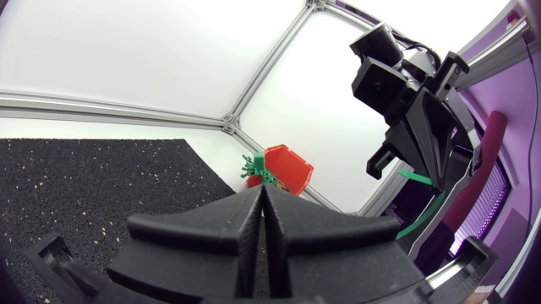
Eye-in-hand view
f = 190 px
Please estimate how far the red box at (288,169) lies from pixel (131,199).
A. 100.1 centimetres B. 350.6 centimetres C. 53.5 centimetres D. 187.3 centimetres
Answer:
C. 53.5 centimetres
Next, the distance between pixel (281,87) and pixel (232,257).
A. 82.1 centimetres B. 20.8 centimetres C. 32.9 centimetres D. 52.0 centimetres
Answer:
A. 82.1 centimetres
Is pixel (131,199) further away from the camera than the red box at (288,169)?
A. Yes B. No
Answer:
B. No
I need to know which of pixel (281,87) and pixel (109,82) is farther from the camera.
A. pixel (281,87) B. pixel (109,82)
Answer:
A. pixel (281,87)
Which one is closer to the lens, pixel (338,206) or pixel (232,257), in this image?
A. pixel (338,206) B. pixel (232,257)
Answer:
B. pixel (232,257)
what's the real distance pixel (210,107) to pixel (338,206)
A. 117.9 centimetres B. 66.0 centimetres C. 210.6 centimetres D. 376.0 centimetres
Answer:
B. 66.0 centimetres
Estimate depth: pixel (203,111).
A. 35.8 centimetres B. 71.1 centimetres C. 18.0 centimetres
Answer:
B. 71.1 centimetres
What is the depth value of pixel (210,107)?
A. 105.1 centimetres B. 51.1 centimetres C. 35.6 centimetres D. 73.3 centimetres
Answer:
D. 73.3 centimetres
